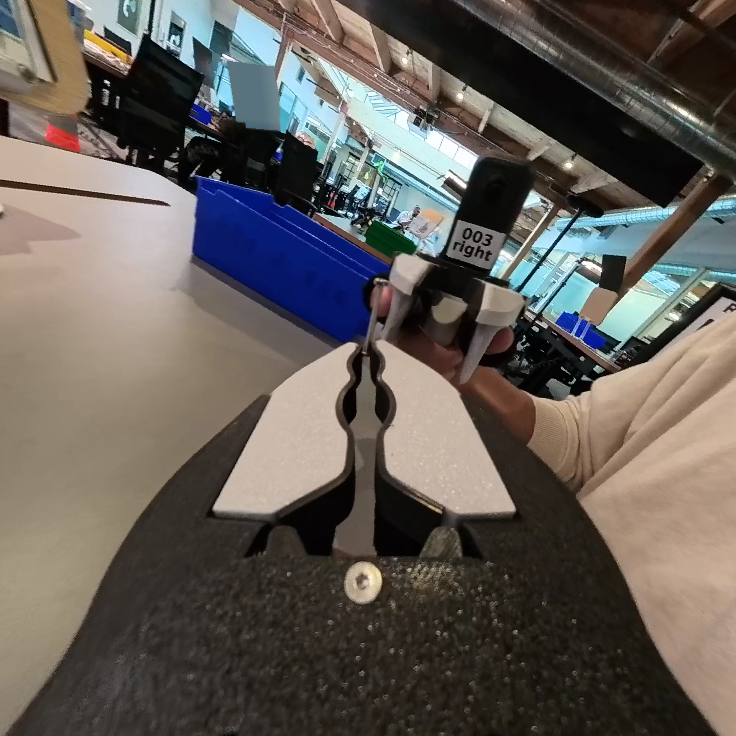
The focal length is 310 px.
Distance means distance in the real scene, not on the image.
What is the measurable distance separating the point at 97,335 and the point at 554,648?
31.9 centimetres

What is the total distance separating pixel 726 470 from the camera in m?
0.236

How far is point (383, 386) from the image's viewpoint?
0.323 feet

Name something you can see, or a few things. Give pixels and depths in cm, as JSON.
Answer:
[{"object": "grey table", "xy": [99, 318], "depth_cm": 25.9}]

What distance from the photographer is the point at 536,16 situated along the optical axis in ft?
8.738

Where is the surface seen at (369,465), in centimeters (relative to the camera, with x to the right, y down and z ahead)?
(0.1, 8.8, 27.8)

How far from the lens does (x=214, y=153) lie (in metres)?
3.178

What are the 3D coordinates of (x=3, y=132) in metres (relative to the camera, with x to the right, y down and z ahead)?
(-2.286, -1.476, 1.935)

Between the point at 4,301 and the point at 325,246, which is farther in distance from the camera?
the point at 325,246

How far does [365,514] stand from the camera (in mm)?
233

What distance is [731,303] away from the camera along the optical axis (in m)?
0.631

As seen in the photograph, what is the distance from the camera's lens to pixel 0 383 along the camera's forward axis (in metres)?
0.180

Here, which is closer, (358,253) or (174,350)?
(174,350)

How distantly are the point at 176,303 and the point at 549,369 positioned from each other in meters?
3.149

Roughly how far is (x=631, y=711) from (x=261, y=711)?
0.148ft

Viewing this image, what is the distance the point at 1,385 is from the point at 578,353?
258.3 centimetres

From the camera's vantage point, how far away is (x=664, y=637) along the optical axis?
206mm

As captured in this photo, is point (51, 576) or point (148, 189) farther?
point (148, 189)
